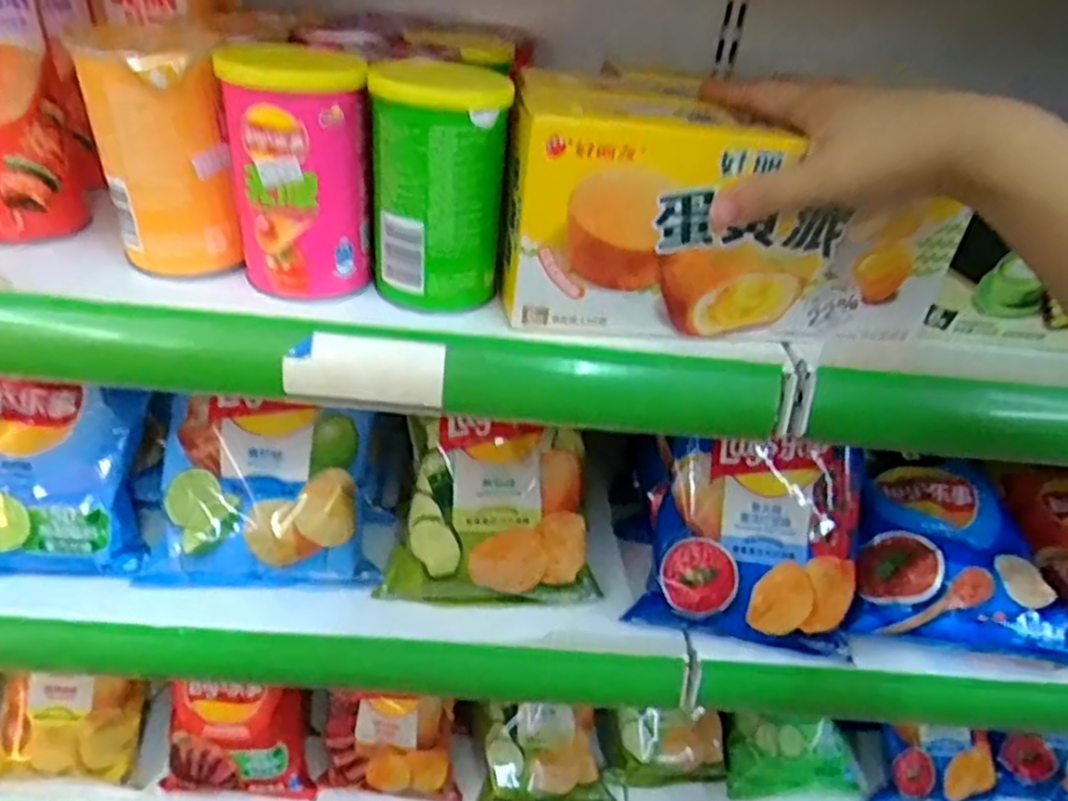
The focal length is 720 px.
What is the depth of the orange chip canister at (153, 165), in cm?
37.0
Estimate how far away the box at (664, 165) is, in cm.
39.6
